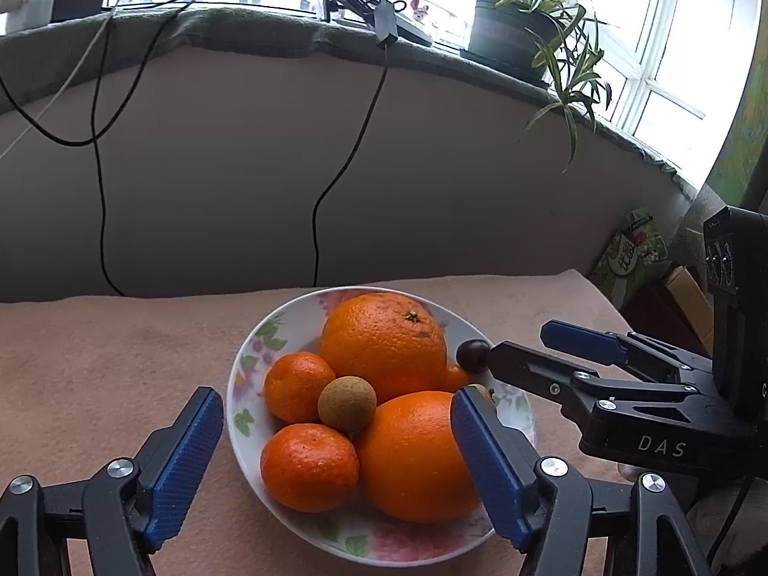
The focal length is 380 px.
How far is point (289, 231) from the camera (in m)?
0.418
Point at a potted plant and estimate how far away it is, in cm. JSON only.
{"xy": [535, 28], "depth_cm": 32.9}
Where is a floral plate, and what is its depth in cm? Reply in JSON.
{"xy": [356, 532], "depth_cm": 14.6}
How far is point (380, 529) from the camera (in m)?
0.151
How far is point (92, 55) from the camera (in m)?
0.225
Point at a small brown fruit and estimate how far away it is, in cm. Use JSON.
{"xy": [345, 403], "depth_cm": 15.9}
